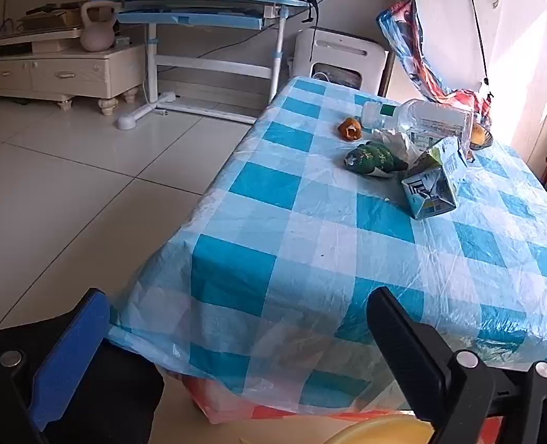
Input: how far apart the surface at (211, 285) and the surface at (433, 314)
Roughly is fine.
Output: Roughly 6 inches.
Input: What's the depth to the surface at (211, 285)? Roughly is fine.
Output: Roughly 9 inches.
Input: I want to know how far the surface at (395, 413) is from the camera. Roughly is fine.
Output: Roughly 11 inches.
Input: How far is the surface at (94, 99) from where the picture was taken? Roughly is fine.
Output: Roughly 57 inches.
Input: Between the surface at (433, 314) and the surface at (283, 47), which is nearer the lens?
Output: The surface at (433, 314).
